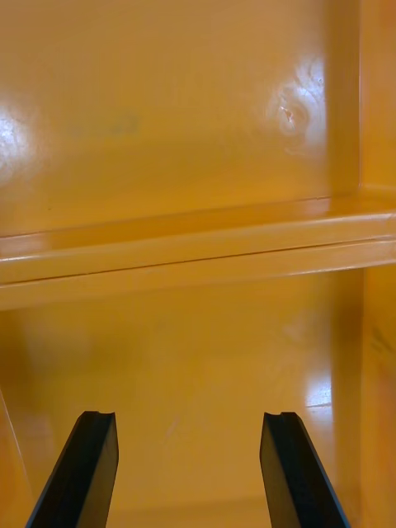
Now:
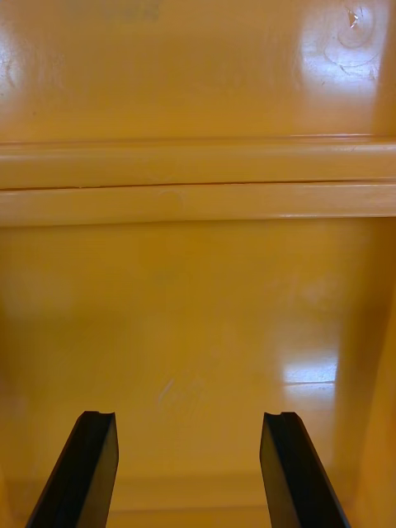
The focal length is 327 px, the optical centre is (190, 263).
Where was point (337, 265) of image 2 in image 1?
[310, 304]
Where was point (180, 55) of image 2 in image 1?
[159, 157]
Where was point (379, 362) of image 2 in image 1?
[361, 384]
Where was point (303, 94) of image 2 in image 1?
[259, 174]
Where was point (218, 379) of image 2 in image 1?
[220, 410]
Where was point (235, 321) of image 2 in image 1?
[228, 359]
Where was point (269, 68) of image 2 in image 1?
[229, 159]
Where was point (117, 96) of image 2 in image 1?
[113, 192]
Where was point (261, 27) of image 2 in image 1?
[219, 130]
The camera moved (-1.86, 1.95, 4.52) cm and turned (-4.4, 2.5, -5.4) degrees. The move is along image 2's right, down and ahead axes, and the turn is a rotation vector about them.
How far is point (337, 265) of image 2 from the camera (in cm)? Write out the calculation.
In image 1: (310, 304)
Lens distortion: small
Corrected for the turn = (310, 304) rotated by (4.4, -2.5, 5.4) degrees = (290, 288)
Shift in x = 290 − 337 = -47 px
Pixels from centre = 290 − 190 = 100 px
Depth = (focal length × move right − pixels from centre × move ahead) ÷ shift = (327 × (-1.86) − 100 × 4.52) ÷ (-47) = (-608.22 − 452) ÷ (-47) = -1060.22 ÷ (-47) = 22.6 cm
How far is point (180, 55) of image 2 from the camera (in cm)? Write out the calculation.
In image 1: (159, 157)
Lens distortion: small
Corrected for the turn = (159, 157) rotated by (4.4, -2.5, 5.4) degrees = (155, 125)
Shift in y = 125 − 55 = 70 px
Pixels from centre = 125 − 263 = -138 px
Depth = (focal length × move down − pixels from centre × move ahead) ÷ shift = (327 × 1.95 − (-138) × 4.52) ÷ 70 = (637.65 − (-623.76)) ÷ 70 = 1261.41 ÷ 70 = 18.0 cm
